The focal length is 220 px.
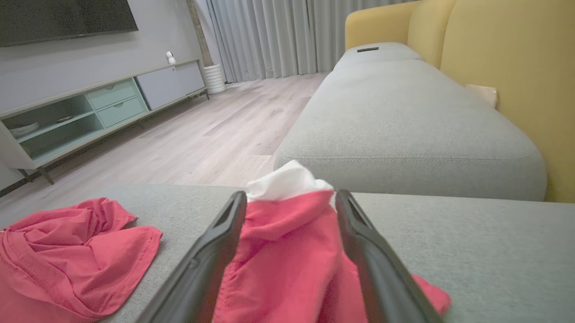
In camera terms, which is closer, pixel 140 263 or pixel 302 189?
pixel 302 189

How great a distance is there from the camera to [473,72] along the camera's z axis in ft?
2.518

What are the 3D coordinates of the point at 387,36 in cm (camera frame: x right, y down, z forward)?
(98.1, -141.2, 214.8)

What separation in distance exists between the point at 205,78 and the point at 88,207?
3082 millimetres

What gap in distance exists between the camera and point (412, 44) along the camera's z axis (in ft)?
5.966

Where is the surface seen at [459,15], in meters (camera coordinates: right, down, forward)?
(0.747, -0.719, 0.921)

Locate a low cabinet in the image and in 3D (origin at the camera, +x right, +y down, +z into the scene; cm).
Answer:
(103,103), at (-148.4, -61.4, 173.7)

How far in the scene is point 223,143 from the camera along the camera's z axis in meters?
1.551

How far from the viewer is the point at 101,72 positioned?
1.972m

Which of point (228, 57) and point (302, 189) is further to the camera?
point (228, 57)

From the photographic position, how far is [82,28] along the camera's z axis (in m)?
1.739

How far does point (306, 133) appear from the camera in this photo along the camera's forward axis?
1.857 feet

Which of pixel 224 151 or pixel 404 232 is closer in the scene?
pixel 404 232

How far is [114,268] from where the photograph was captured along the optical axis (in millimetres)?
220

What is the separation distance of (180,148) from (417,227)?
5.431 ft

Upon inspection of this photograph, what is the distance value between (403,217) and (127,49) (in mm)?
2951

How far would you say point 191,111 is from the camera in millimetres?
2506

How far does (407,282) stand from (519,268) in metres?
0.216
